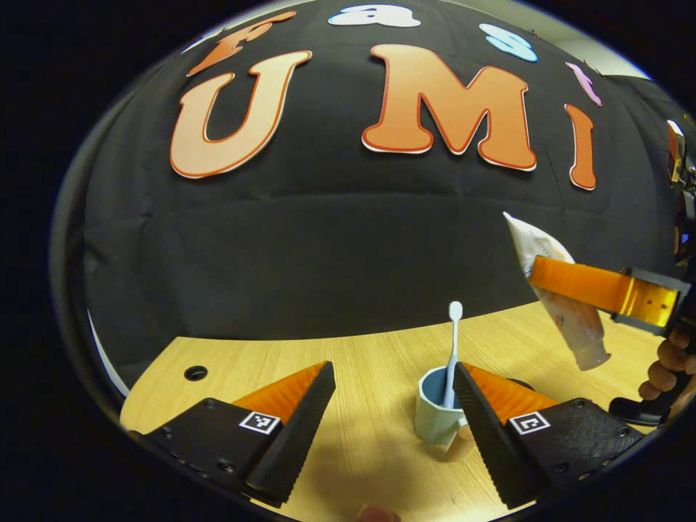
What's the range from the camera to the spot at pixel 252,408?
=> 3.2 inches
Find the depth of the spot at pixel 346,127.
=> 13.9 inches
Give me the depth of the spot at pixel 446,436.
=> 6.8 inches
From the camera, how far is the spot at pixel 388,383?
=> 13.2 inches
